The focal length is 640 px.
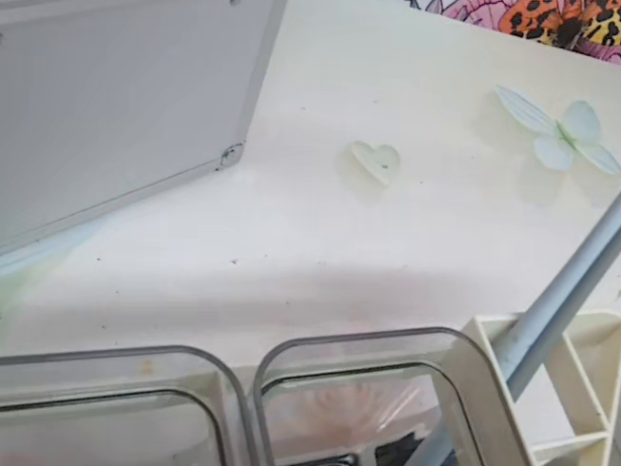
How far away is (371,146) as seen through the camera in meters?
0.418

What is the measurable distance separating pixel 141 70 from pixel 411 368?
15.6 centimetres

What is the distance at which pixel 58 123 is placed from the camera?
25.9cm

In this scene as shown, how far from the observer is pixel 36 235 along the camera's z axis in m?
0.299

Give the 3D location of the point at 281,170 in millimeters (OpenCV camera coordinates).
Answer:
(-14, -32, 378)

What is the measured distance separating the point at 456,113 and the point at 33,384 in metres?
0.377

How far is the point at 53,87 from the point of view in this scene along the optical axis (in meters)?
0.247

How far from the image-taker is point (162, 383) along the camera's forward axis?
165mm

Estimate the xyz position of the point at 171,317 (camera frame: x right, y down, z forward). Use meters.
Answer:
(-0.061, 0.037, 0.300)

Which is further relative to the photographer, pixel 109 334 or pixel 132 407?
pixel 109 334

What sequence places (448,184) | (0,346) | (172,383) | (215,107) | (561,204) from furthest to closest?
(561,204) → (448,184) → (215,107) → (0,346) → (172,383)

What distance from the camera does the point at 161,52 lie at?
27.0 centimetres

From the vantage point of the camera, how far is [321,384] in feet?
0.608

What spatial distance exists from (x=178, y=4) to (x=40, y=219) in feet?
0.345

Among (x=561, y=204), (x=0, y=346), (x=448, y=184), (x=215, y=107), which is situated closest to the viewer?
(x=0, y=346)

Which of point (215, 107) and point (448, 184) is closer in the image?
point (215, 107)

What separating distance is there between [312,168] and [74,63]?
0.166 meters

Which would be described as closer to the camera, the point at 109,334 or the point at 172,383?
the point at 172,383

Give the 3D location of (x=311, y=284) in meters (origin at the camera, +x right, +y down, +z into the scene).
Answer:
(0.002, 0.026, 0.335)

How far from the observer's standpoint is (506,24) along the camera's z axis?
0.590 meters

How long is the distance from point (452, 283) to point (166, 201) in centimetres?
16.2

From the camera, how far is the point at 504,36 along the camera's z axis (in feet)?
1.855

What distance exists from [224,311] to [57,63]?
122 millimetres
